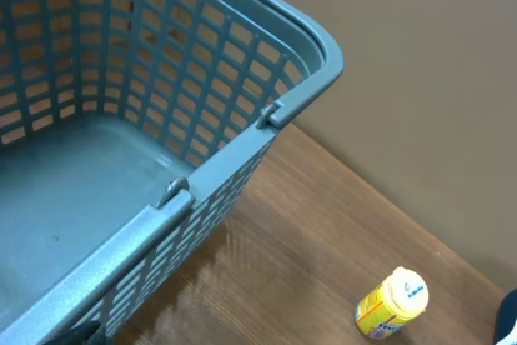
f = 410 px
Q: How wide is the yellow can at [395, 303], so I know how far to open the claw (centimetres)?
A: 5.2 cm.
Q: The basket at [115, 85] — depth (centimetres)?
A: 50.7 cm.
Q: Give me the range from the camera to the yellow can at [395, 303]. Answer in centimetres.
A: 47.2 cm.
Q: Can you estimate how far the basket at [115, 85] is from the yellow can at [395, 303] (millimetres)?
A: 436 mm.
